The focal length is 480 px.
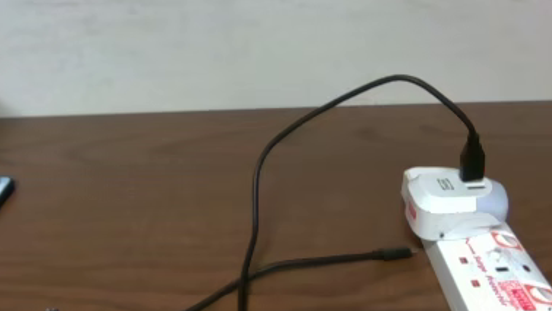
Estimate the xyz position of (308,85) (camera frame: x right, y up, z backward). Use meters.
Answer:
(0.042, 0.087, -0.601)

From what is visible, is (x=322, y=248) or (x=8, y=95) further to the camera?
(x=8, y=95)

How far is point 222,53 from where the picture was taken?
0.583 meters

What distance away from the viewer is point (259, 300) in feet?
1.057

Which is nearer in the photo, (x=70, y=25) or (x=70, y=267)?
(x=70, y=267)

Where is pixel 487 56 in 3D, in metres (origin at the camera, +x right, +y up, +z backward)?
(0.261, 0.122, -0.579)

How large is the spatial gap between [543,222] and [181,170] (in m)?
0.336

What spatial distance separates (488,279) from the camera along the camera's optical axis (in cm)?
29.7

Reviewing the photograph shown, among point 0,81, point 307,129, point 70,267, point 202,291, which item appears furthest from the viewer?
point 0,81

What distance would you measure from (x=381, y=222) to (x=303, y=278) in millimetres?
91

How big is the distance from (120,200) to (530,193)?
373 mm

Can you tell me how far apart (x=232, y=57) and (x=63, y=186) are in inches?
9.58

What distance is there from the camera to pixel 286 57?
0.584 metres

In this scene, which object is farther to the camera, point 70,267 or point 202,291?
point 70,267

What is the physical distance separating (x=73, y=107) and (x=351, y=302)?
0.462 m

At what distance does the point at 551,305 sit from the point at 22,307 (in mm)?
347

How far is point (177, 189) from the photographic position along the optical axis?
1.491 feet

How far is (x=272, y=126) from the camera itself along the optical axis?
568 mm

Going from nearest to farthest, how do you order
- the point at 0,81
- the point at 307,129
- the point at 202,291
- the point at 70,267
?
the point at 202,291
the point at 70,267
the point at 307,129
the point at 0,81

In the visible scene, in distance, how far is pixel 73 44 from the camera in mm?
579

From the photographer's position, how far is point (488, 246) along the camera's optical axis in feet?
1.063

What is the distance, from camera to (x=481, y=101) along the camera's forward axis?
0.606 metres

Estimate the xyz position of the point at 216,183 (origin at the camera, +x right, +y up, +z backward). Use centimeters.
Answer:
(-5.6, -2.7, -46.1)
